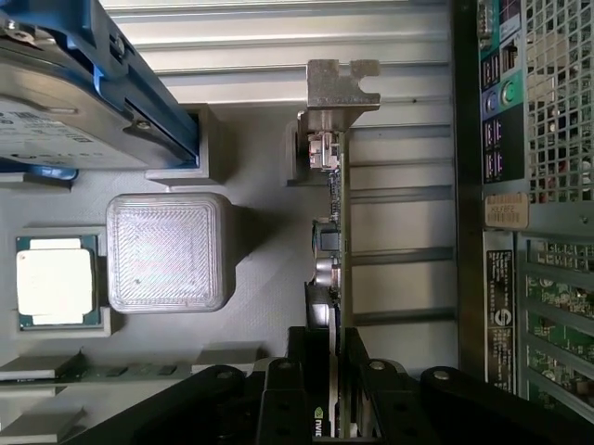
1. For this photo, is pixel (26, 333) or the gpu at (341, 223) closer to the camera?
Closer: the gpu at (341, 223)
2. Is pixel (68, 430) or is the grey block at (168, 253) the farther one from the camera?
Looks like pixel (68, 430).
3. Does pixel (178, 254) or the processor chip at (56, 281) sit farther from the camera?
Looks like the processor chip at (56, 281).
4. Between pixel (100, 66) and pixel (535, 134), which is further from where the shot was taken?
The farther one is pixel (535, 134).
